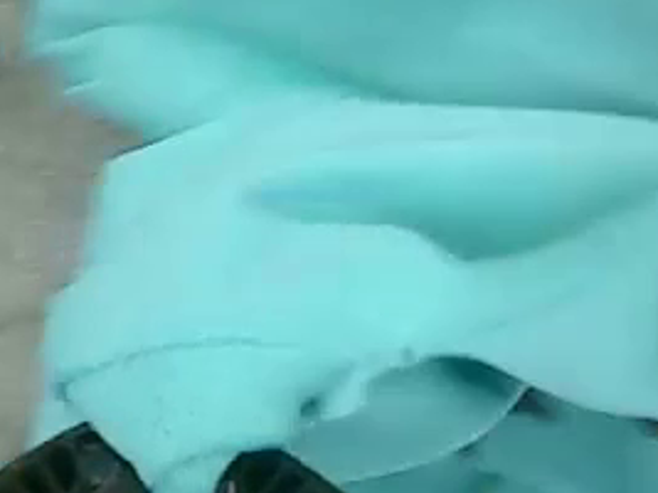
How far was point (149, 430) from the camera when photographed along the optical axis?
12.4 cm

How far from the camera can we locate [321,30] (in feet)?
0.657

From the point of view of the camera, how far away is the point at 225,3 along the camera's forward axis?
19.8cm

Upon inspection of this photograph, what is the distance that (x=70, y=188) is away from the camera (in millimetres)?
223

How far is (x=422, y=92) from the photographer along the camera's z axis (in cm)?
20.9

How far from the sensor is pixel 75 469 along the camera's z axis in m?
0.121

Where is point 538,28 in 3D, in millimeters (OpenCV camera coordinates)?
(39, -41, 211)

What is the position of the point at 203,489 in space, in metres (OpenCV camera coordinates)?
(-0.014, 0.028, 0.125)

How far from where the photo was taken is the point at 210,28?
0.199 metres

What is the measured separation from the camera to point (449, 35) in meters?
0.206

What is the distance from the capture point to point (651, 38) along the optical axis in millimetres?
215

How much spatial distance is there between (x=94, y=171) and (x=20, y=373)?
0.162 ft

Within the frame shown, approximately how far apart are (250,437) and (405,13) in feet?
0.335

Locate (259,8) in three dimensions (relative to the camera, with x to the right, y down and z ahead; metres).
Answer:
(-0.012, -0.042, 0.198)
